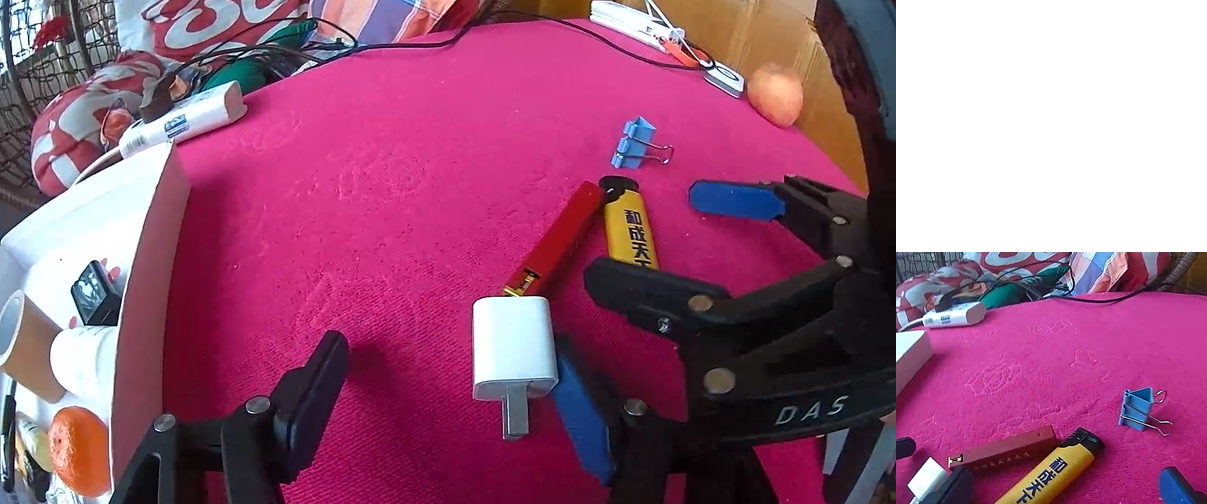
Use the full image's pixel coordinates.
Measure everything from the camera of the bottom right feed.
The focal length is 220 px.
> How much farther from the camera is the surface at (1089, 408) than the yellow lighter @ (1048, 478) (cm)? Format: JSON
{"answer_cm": 5.4}
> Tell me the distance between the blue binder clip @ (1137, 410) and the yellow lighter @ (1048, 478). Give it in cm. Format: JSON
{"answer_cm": 7.3}
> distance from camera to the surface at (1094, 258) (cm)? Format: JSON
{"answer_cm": 39.9}
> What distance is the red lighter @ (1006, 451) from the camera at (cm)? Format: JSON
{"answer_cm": 13.7}
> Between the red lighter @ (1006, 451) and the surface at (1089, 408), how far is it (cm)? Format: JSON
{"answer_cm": 7.6}
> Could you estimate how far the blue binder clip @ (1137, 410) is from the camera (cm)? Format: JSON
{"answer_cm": 14.0}
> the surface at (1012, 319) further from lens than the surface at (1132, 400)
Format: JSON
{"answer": true}
